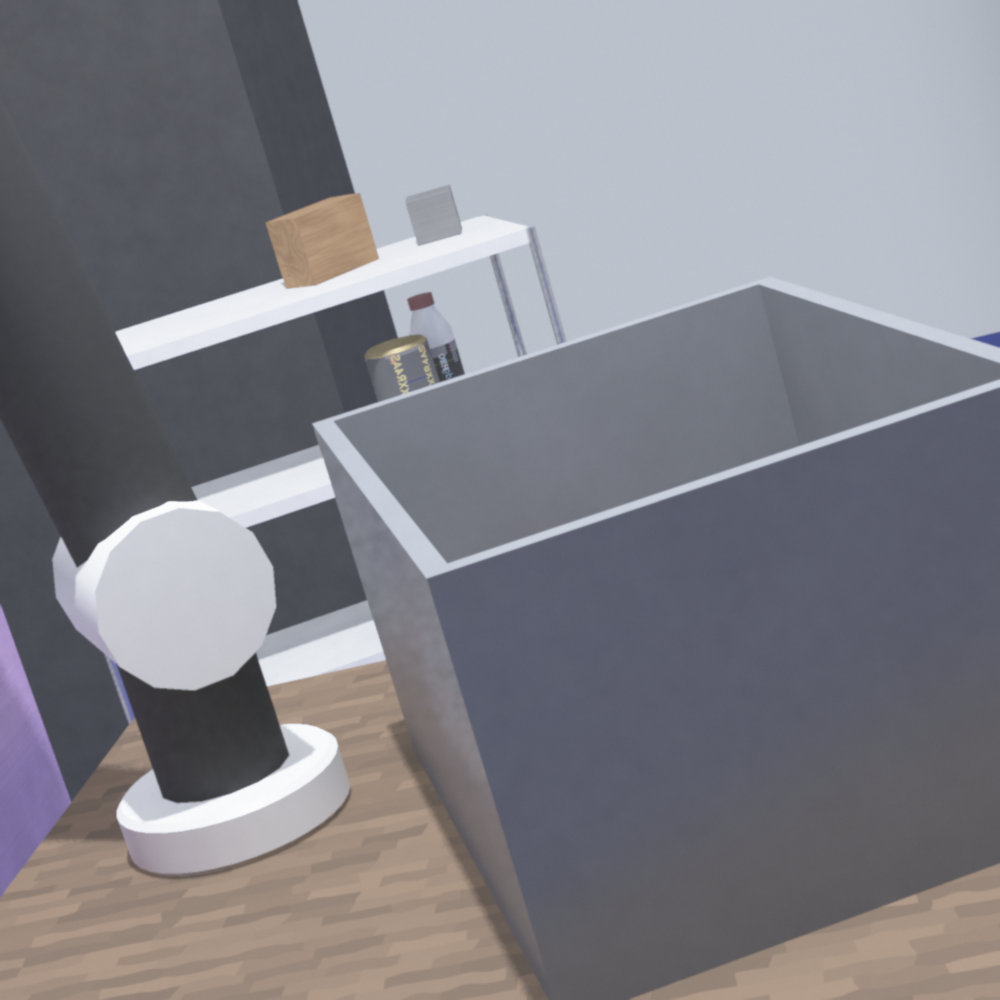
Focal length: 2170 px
point <923, 594> ↔ point <964, 687> distance (centimeters): 5
est. distance point <331, 746> to point <701, 309> (centimeters): 35
distance between point <107, 738> and point <664, 825> (centimeters): 257
